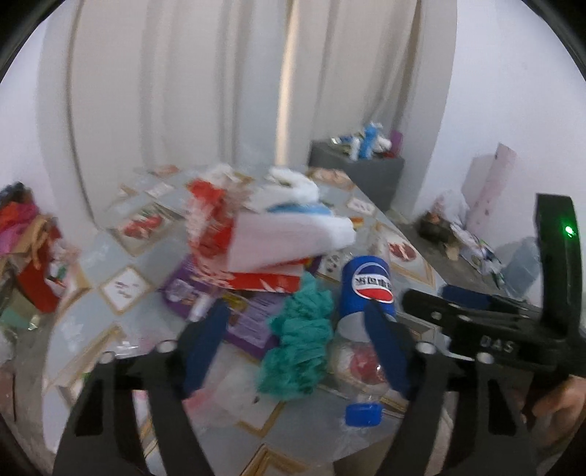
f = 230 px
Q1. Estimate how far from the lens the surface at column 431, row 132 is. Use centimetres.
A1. 100

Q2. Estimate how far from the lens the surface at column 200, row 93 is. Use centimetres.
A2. 79

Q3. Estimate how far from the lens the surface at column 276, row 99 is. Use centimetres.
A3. 89

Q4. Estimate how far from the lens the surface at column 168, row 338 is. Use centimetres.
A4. 19

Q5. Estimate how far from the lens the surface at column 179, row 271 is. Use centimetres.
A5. 25

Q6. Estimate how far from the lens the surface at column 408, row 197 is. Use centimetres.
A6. 128

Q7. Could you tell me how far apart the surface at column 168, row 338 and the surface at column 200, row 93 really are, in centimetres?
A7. 104

